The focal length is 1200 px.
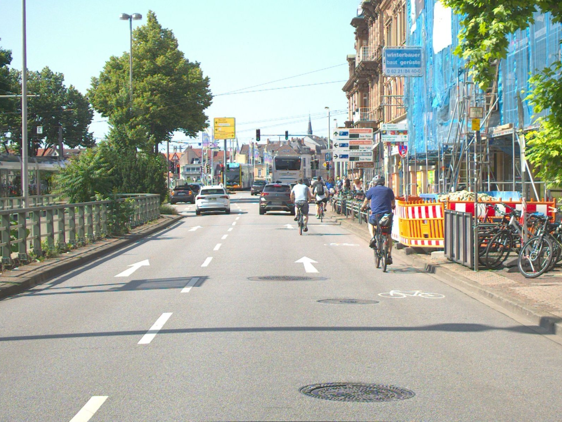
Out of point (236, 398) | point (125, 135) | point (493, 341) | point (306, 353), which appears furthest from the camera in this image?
point (125, 135)

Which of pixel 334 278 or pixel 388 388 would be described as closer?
pixel 388 388

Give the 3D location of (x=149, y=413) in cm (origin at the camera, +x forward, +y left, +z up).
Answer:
(821, 89, -137)

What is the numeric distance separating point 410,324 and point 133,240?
2099 centimetres

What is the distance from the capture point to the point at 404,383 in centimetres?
941

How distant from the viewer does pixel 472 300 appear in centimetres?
1634

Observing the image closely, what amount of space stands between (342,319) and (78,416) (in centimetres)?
609

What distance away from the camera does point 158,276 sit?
2083cm

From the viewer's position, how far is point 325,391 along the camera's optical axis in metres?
9.03

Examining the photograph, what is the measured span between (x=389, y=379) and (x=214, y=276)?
436 inches

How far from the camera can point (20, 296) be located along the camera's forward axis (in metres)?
18.4

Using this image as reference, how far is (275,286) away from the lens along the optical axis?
1856cm

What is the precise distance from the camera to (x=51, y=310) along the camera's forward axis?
15.7 meters

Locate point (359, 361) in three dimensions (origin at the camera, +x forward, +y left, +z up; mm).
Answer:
(10514, -686, -1304)

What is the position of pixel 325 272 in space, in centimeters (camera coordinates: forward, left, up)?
(2140, -79, -108)

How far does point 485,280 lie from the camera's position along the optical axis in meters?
18.7

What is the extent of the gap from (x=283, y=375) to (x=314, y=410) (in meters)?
1.55

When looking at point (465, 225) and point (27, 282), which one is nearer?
point (27, 282)

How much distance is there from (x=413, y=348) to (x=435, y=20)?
34403 mm

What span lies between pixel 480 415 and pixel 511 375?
6.34 ft

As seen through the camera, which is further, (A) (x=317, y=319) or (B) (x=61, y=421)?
(A) (x=317, y=319)

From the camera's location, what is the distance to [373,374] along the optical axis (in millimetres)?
9912

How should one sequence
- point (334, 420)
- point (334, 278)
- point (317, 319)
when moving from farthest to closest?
point (334, 278) > point (317, 319) > point (334, 420)
